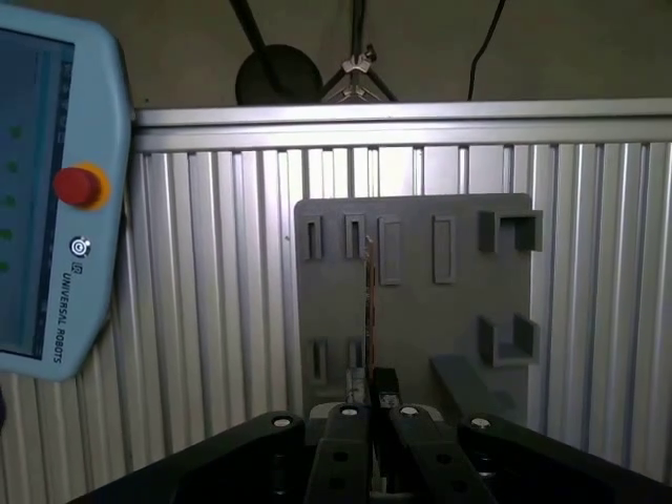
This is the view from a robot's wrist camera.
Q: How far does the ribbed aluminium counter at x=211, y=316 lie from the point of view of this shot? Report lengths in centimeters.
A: 37.9
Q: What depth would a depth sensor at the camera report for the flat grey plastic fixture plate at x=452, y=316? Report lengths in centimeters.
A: 37.0
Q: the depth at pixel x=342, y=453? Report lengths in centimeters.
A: 9.2
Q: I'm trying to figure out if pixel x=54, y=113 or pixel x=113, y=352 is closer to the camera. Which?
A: pixel x=54, y=113
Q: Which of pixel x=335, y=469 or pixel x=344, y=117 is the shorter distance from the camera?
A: pixel x=335, y=469
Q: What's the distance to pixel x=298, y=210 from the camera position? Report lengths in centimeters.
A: 36.0
